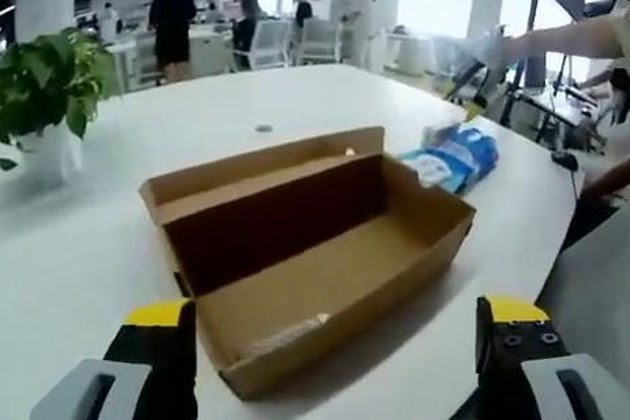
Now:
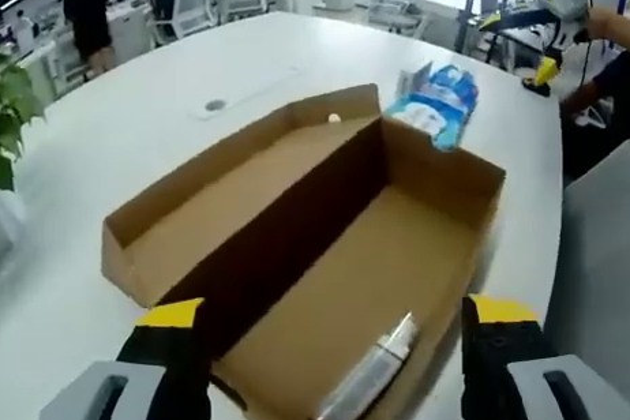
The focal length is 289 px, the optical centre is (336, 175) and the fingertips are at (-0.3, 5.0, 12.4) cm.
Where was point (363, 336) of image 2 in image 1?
[307, 310]
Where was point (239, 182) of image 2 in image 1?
[256, 183]
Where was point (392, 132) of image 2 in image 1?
[388, 168]
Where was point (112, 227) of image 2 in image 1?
[152, 185]
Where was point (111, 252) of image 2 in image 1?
[146, 202]
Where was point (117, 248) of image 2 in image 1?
[152, 202]
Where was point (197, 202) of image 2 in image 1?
[221, 190]
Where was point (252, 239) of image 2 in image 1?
[248, 210]
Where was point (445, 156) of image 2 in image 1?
[425, 191]
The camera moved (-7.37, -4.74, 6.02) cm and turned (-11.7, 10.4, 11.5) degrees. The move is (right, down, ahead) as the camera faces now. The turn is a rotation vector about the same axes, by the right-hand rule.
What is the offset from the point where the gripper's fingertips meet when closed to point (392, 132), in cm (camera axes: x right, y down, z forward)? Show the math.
In image 1: (388, 168)
Lens distortion: small
Corrected for the turn = (388, 168) rotated by (11.7, -10.4, -11.5) degrees = (327, 103)
Disparity in x = 327 - 392 = -65 px
Pixels from centre = 327 - 336 = -9 px
Depth = (focal length * move right - pixels from centre * move ahead) / disparity = (289 * (-7.37) - (-9) * 6.02) / (-65) = (-2129.93 - (-54.18)) / (-65) = -2075.75 / (-65) = 31.9 cm
Right of the camera = (x - centre x) * depth / focal length = (392 - 336) * 31.9 / 289 = 6.2 cm
Down from the camera = (y - centre y) * depth / focal length = (132 - 175) * 31.9 / 289 = -4.7 cm
From the fingertips = (right, down, depth) - fingertips = (6.2, -4.7, 31.9) - (-0.3, 5.0, 12.4) = (6.5, -9.7, 19.5) cm
Is that point where the fingertips would close? no
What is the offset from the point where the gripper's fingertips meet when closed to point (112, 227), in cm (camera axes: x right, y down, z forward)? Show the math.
In image 1: (152, 185)
Lens distortion: significant, but it mostly cancels in the depth
Corrected for the turn = (152, 185) rotated by (11.7, -10.4, -11.5) degrees = (68, 171)
Disparity in y = 171 - 227 = -56 px
Pixels from centre = 171 - 175 = -4 px
Depth = (focal length * move down - pixels from centre * move ahead) / disparity = (289 * (-4.74) - (-4) * 6.02) / (-56) = (-1369.86 - (-24.08)) / (-56) = -1345.78 / (-56) = 24.0 cm
Right of the camera ~ -24.4 cm
Down from the camera ~ 5.7 cm
From the fingertips = (right, down, depth) - fingertips = (-24.4, 5.7, 24.0) - (-0.3, 5.0, 12.4) = (-24.1, 0.7, 11.6) cm
Is that point where the fingertips would close? no
